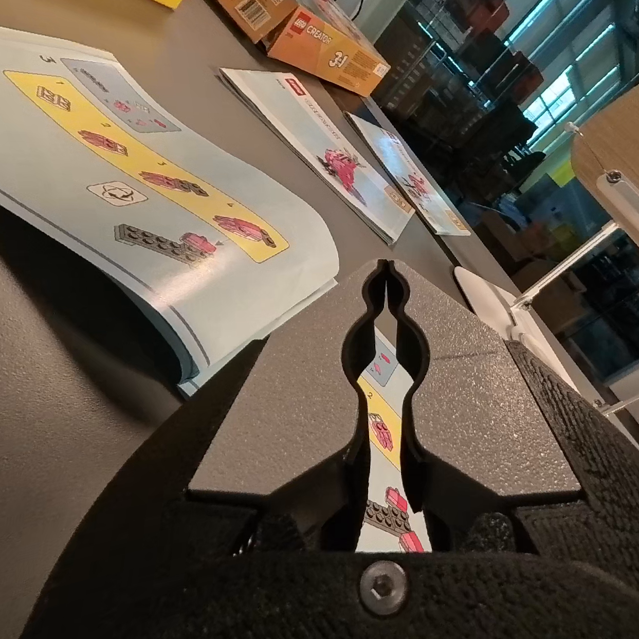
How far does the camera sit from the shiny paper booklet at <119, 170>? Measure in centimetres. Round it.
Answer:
19 centimetres
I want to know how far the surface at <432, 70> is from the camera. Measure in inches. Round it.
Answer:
145 inches
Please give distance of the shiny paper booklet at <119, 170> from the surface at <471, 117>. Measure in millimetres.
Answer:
4933 millimetres
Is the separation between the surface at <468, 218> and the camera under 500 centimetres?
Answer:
yep
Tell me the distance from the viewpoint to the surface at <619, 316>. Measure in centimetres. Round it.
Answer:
369 centimetres
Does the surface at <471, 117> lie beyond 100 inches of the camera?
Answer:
yep
